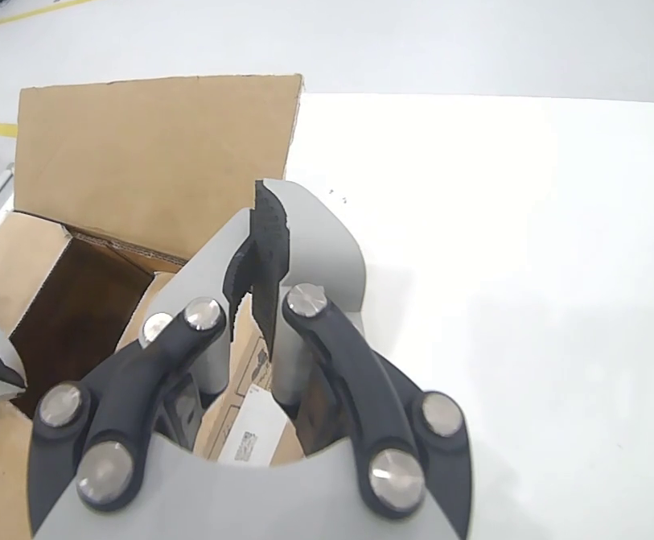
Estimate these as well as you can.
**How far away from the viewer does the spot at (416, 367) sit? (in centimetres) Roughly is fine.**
34 cm.

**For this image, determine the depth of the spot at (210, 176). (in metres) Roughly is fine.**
0.22 m.

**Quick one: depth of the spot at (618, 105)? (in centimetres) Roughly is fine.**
37 cm.

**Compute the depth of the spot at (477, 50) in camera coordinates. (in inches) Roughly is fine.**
50 in.

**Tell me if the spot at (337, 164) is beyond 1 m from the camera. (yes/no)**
No.

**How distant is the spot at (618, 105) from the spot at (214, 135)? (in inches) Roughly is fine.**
15 in.

